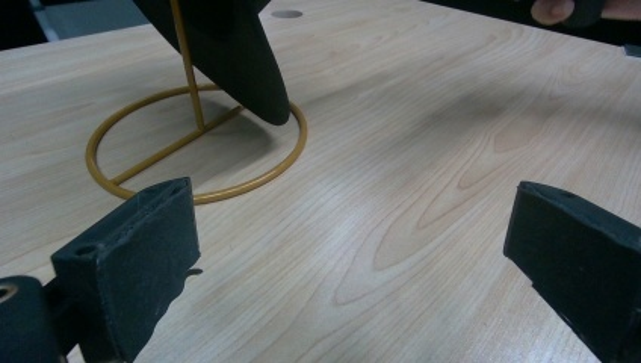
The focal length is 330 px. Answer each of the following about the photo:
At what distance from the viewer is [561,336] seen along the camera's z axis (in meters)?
0.14

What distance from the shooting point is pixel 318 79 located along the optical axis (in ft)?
1.10

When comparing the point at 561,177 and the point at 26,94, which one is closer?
the point at 561,177

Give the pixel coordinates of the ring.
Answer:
(197, 152)

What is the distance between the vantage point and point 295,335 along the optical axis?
139mm

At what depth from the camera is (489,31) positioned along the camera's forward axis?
0.48m

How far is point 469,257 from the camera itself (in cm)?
17.2

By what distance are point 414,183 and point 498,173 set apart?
0.206 feet

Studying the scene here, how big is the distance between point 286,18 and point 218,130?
317 millimetres

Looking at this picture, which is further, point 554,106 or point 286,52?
point 286,52

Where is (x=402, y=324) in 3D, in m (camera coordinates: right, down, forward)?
(0.037, 0.063, 0.144)

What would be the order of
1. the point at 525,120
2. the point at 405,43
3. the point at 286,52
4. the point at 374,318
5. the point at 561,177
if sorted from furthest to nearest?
1. the point at 405,43
2. the point at 286,52
3. the point at 525,120
4. the point at 561,177
5. the point at 374,318

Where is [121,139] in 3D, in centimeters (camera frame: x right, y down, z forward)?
(-14.8, -3.1, 24.4)

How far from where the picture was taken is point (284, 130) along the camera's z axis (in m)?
0.26

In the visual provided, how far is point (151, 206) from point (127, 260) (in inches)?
0.58

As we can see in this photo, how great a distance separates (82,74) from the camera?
1.081 feet

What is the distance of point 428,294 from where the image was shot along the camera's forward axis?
155 mm
